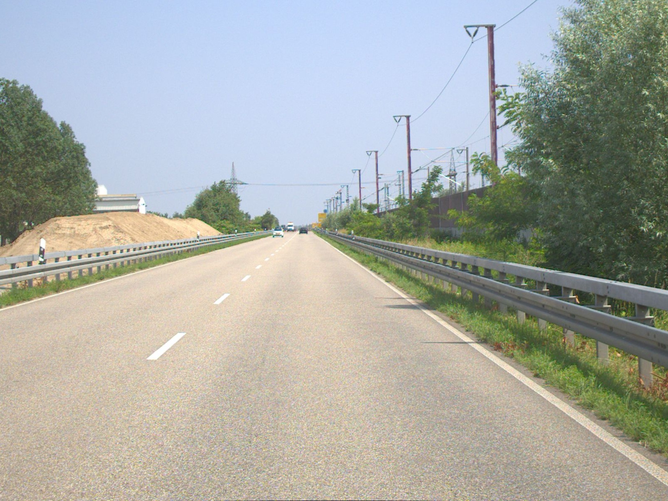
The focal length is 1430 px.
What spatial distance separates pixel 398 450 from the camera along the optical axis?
31.6 feet

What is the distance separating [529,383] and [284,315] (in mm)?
10237

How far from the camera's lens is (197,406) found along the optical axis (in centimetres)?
1183

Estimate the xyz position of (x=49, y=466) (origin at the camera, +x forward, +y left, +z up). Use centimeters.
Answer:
(889, 177, -134)

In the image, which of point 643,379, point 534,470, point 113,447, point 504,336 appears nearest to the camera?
point 534,470

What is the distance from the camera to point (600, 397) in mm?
11871

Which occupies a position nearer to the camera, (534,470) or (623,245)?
(534,470)

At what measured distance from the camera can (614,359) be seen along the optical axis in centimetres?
1567

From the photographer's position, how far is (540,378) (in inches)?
555

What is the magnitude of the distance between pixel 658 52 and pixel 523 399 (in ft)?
40.3

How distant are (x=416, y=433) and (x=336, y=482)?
6.83 feet

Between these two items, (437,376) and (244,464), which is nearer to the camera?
(244,464)

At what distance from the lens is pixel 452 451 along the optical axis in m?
9.61

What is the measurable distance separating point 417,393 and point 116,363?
3963 mm

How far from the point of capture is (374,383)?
1367cm

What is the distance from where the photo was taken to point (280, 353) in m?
16.6

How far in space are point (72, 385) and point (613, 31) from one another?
15.0 metres

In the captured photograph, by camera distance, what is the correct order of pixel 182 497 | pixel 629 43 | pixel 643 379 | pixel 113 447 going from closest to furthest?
pixel 182 497 < pixel 113 447 < pixel 643 379 < pixel 629 43

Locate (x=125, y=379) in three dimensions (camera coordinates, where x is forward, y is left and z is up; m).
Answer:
(13.85, 2.02, -1.24)

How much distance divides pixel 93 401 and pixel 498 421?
11.6 feet

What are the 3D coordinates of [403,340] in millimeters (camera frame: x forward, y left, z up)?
(18705, -904, -1160)

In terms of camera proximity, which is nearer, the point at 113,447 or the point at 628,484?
the point at 628,484

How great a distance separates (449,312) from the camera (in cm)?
2425
